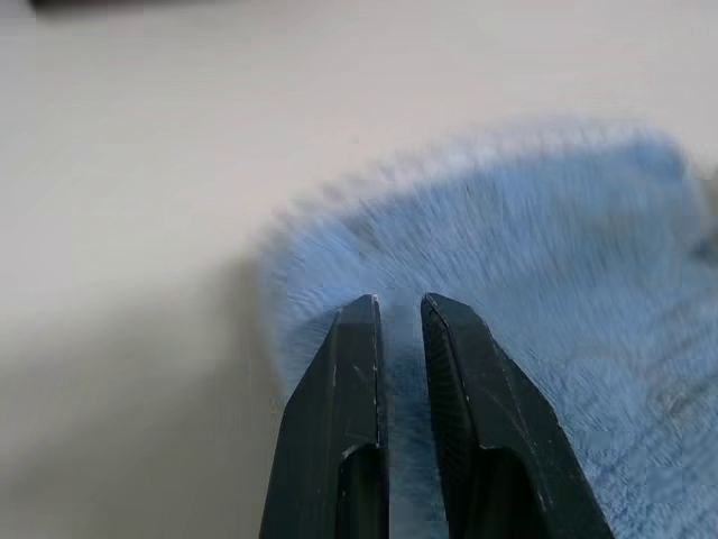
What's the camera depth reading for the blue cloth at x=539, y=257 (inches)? 4.7
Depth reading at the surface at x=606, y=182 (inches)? 5.6
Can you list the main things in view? Black gripper jaws, blue cloth, pale surface
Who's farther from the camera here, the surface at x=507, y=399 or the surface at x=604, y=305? surface at x=604, y=305
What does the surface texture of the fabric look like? Fuzzy, like terry towelling
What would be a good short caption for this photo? Gripper reaching for a blue cloth
